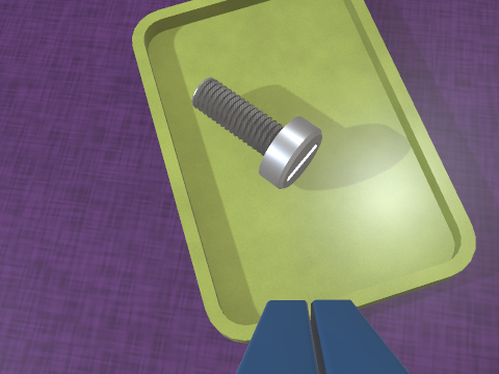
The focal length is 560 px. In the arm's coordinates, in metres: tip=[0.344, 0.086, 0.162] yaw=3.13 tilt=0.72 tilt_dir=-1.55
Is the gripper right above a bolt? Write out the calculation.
Bolt: pixel (261, 132)
Going straight down, the gripper lands at: (293, 370)
Offset right in the image: about -0.012 m
Offset up in the image: about 0.118 m
Image right, in the arm's axes = (cos(yaw), sin(yaw)) = (cos(3.13), sin(3.13)) = (-1.000, 0.012)
Image up, in the arm's axes = (-sin(yaw), cos(yaw)) = (-0.012, -1.000)
Move = offset right * image right + offset up * image up = -0.012 * (-1.000, 0.012) + 0.118 * (-0.012, -1.000) = (0.011, -0.118) m
Target = tip + move = (0.344, 0.086) + (0.011, -0.118) = (0.355, -0.032) m
Distance to move = sqrt(0.011^2 + (-0.118)^2) = 0.119 m
Lined up (within 0.02 m)? 0.119 >= 0.02, so no
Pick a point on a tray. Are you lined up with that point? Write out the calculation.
Tray: pixel (351, 190)
Going straight down, the gripper lands at: (293, 370)
Offset right in the image: about 0.036 m
Offset up in the image: about 0.093 m
Image right, in the arm's axes = (cos(yaw), sin(yaw)) = (cos(3.13), sin(3.13)) = (-1.000, 0.012)
Image up, in the arm's axes = (-sin(yaw), cos(yaw)) = (-0.012, -1.000)
Move = offset right * image right + offset up * image up = 0.036 * (-1.000, 0.012) + 0.093 * (-0.012, -1.000) = (-0.037, -0.093) m
Target = tip + move = (0.344, 0.086) + (-0.037, -0.093) = (0.307, -0.007) m
Distance to move = sqrt((-0.037)^2 + (-0.093)^2) = 0.100 m
Lined up (within 0.02 m)? 0.100 >= 0.02, so no
